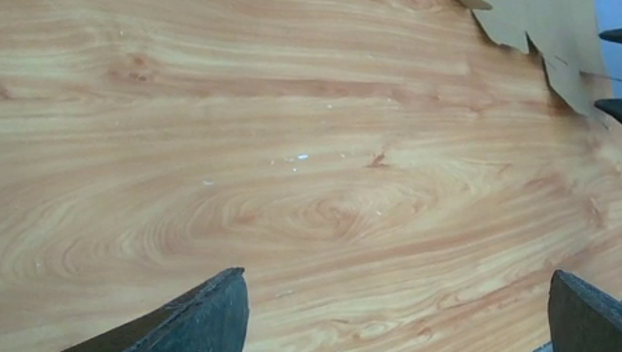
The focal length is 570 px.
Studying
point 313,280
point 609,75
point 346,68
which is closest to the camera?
point 313,280

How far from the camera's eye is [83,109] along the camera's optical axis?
34.6 cm

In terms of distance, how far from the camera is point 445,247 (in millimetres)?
486

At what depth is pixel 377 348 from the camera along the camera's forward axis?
414 millimetres

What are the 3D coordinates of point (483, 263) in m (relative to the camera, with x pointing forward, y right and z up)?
(0.511, 0.162, -0.082)

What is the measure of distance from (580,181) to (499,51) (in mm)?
192

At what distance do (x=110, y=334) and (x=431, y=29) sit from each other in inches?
20.24

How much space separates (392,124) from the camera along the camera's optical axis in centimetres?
49.0

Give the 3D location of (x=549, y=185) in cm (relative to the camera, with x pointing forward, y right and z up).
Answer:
(61.4, 27.2, -1.0)

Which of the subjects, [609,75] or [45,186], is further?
[609,75]

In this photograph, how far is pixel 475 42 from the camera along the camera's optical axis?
602 mm

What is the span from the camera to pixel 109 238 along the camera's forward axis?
33.3 centimetres

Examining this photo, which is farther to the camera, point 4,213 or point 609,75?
point 609,75

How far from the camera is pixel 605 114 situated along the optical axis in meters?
0.751

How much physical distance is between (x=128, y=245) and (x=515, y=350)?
358 mm

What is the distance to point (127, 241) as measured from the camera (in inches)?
13.31

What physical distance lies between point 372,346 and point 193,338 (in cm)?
32.2

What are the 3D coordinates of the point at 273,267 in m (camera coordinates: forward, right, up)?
(0.385, -0.024, -0.062)

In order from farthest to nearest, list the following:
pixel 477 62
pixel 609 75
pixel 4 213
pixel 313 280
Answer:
pixel 609 75
pixel 477 62
pixel 313 280
pixel 4 213

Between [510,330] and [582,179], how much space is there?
25.8cm

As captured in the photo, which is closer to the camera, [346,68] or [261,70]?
[261,70]

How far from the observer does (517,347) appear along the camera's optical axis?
0.505 meters

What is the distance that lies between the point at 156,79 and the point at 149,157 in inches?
2.06
